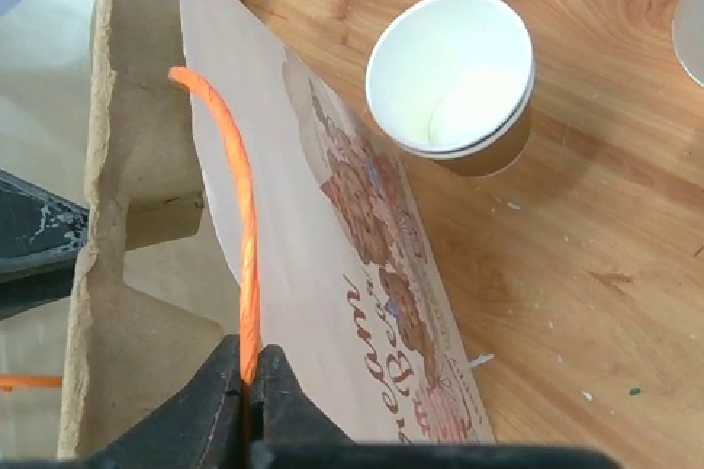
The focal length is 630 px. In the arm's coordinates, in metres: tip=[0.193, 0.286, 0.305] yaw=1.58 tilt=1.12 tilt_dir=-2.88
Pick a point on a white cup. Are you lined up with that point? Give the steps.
White cup: at (452, 61)
Spot straight below the gripper: (467, 373)
Offset right in the picture ~ 0.012 m (measured in the arm's xy plane; from this camera angle, the point appears left of the landing spot)
Offset up in the picture ~ 0.174 m
Picture right, in the arm's axes = (cos(yaw), sin(yaw)) = (cos(1.58), sin(1.58)) = (-0.009, 1.000)
Picture up, in the arm's axes = (-sin(yaw), cos(yaw)) = (-1.000, -0.009)
Move = offset right * picture right + offset up * picture up = 0.012 * (-0.009, 1.000) + 0.174 * (-1.000, -0.009) = (-0.174, 0.010) m
Target = tip + move = (0.193, 0.286) + (-0.174, 0.010) = (0.019, 0.296) m
Length of the move = sqrt((-0.174)**2 + 0.010**2) = 0.174 m
Lined up (within 0.02 m)? 0.174 >= 0.02, so no
